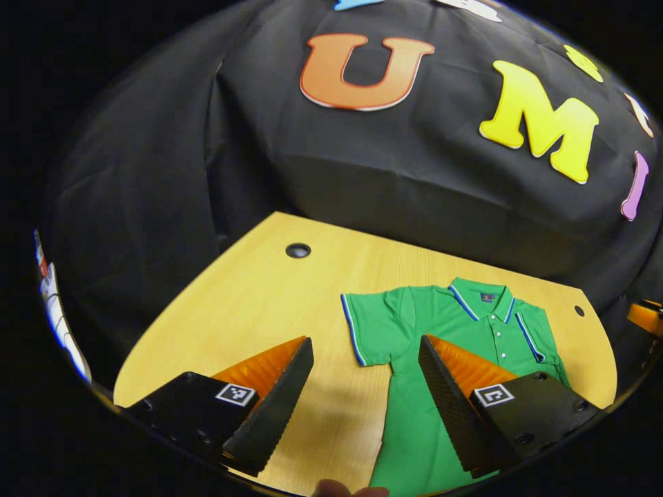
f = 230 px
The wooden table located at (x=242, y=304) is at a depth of 31.5 cm.
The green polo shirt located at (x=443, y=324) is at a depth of 30.5 cm.
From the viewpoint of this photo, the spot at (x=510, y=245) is 42.5 cm away.
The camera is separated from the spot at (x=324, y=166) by 47.1 cm.
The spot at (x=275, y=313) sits 31.0 cm from the camera.
